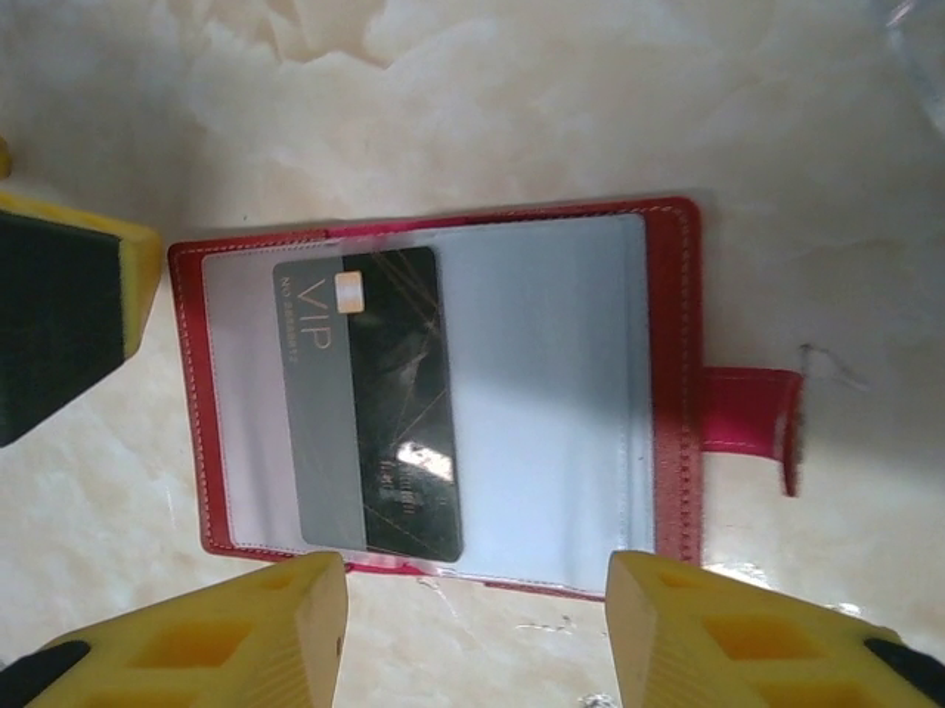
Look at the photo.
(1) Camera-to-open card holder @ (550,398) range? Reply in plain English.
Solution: I'd estimate 15.7 cm.
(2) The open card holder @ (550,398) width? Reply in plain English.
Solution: Approximately 10.6 cm.
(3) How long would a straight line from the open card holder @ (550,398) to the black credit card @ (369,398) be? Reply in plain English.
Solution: They're about 5.3 cm apart.
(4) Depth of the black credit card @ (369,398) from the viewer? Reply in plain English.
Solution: 17.2 cm.
